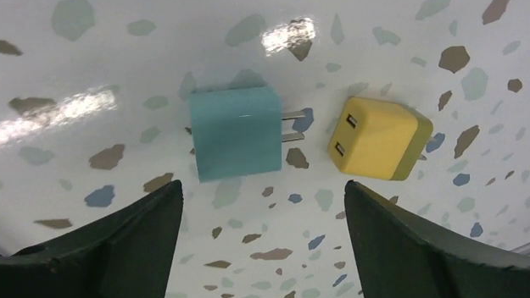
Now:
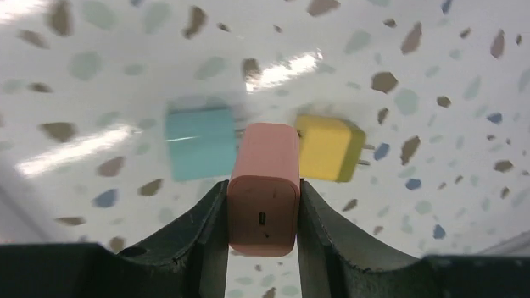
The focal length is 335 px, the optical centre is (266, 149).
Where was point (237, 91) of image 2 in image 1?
[277, 63]
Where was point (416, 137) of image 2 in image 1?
[476, 126]
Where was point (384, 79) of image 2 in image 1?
[455, 55]
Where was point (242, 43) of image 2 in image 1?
out of view
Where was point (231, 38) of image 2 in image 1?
out of view
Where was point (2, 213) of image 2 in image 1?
out of view
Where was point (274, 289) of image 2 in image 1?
[294, 292]
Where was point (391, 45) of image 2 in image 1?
[472, 11]
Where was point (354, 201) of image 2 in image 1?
[396, 198]
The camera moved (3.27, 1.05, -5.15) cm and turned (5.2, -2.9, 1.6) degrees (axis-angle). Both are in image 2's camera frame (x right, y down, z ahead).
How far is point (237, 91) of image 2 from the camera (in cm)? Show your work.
Match in image 1: (277, 63)
Lens distortion: small
With the camera's turn undone = (277, 63) rotated by (-5.2, 2.9, -1.6) degrees = (292, 94)
Parallax in x = 292 - 237 = 55 px
Pixels from centre = 292 - 266 = 26 px
Depth = (focal length × move right - pixels from centre × move ahead) / parallax = (335 × 3.27 - 26 × (-5.15)) / 55 = (1095.45 - (-133.9)) / 55 = 1229.35 / 55 = 22.4 cm
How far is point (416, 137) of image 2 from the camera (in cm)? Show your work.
Match in image 1: (476, 126)
Lens distortion: small
With the camera's turn undone = (476, 126) rotated by (-5.2, 2.9, -1.6) degrees = (499, 150)
Parallax in x = 499 - 416 = 83 px
Pixels from centre = 499 - 266 = 233 px
Depth = (focal length × move right - pixels from centre × move ahead) / parallax = (335 × 3.27 - 233 × (-5.15)) / 83 = (1095.45 - (-1199.95)) / 83 = 2295.4 / 83 = 27.7 cm
